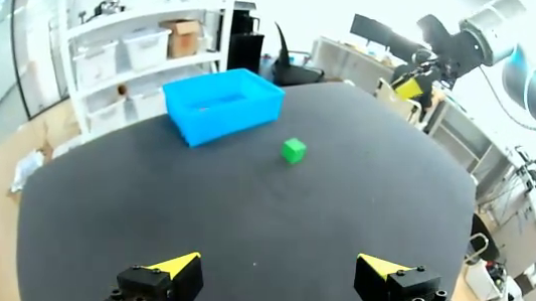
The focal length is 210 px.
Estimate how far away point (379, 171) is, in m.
0.434
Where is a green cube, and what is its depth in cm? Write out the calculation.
Pixel: (293, 151)
Opposite edges: (285, 141), (302, 159)
Size in the image = √((302 − 285)² + (159 − 141)²) = 25 px
Physical size ≈ 4.6 cm
Depth = focal length × physical size / size in the image = 210 × 4.6 / 25 = 38.6 cm
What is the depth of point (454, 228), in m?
0.359
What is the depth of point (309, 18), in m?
2.037
